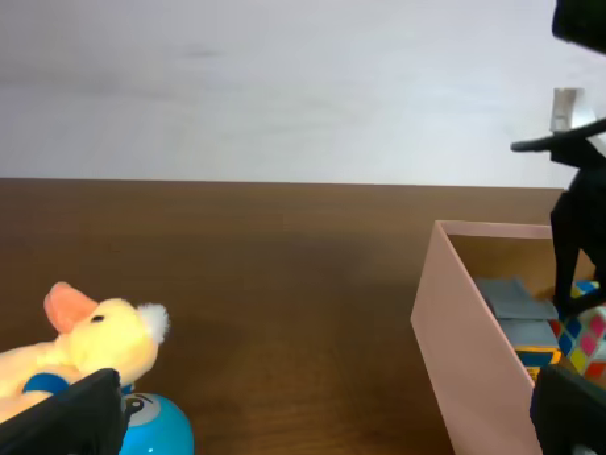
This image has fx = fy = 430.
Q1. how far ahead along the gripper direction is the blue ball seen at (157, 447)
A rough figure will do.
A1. Around 3 in forward.

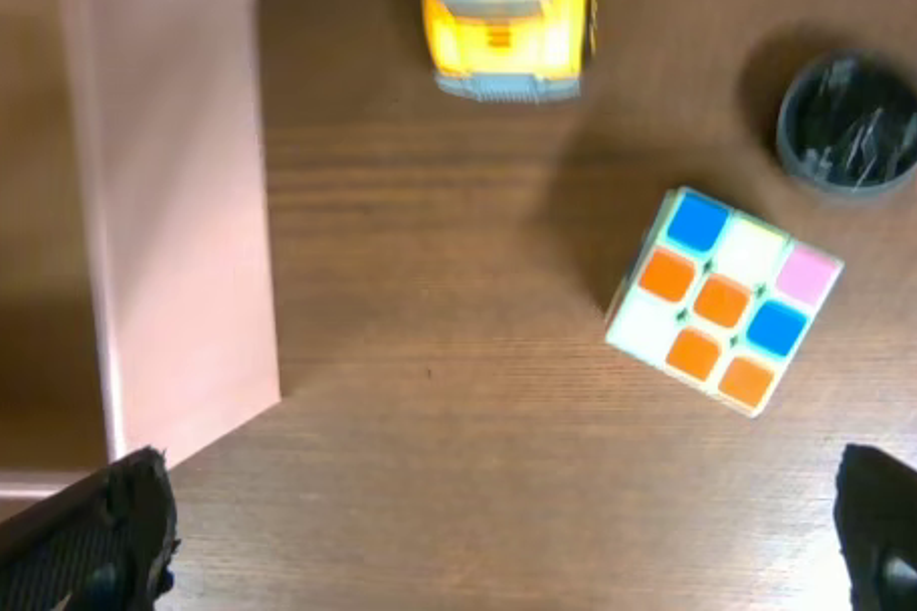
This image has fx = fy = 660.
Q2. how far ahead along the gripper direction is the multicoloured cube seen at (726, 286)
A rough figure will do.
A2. Around 5 in forward.

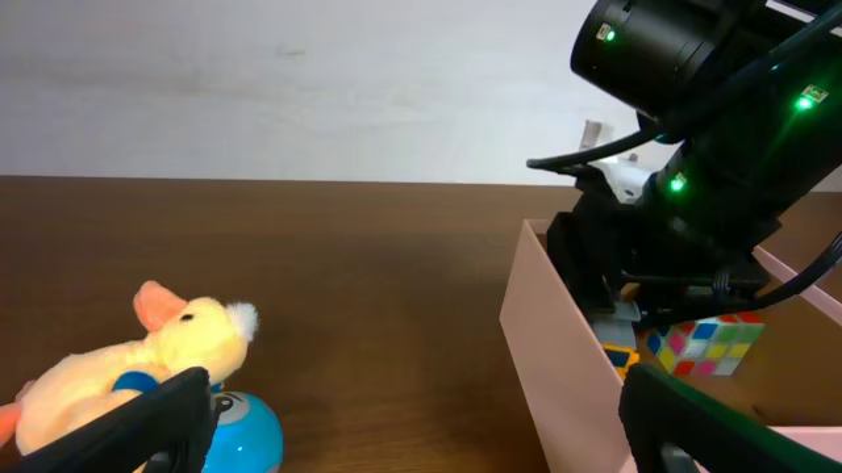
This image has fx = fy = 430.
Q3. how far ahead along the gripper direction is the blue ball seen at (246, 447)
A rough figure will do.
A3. Around 3 in forward.

